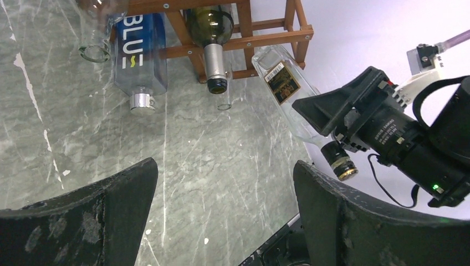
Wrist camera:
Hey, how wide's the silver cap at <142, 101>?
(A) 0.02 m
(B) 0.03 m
(B)
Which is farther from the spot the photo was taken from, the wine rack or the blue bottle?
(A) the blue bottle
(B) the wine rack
(B)
